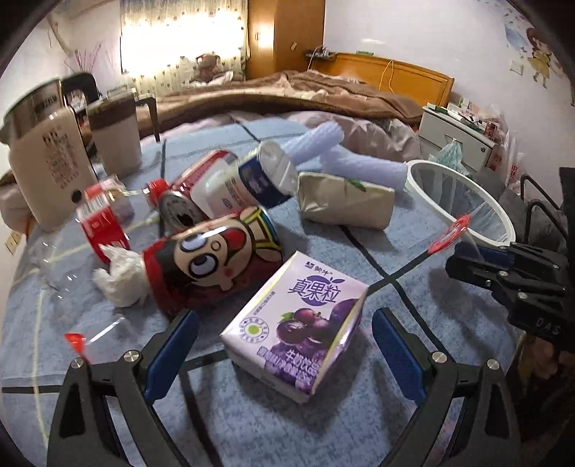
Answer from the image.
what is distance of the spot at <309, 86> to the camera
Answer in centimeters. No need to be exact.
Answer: around 133 cm
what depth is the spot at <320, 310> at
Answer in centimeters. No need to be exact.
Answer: around 11 cm
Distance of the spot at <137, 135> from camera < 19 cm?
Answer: no
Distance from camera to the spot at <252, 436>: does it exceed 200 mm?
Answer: no
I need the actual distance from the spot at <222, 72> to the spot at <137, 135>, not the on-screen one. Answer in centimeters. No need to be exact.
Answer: around 249 cm
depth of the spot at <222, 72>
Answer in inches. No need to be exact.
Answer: around 75 in
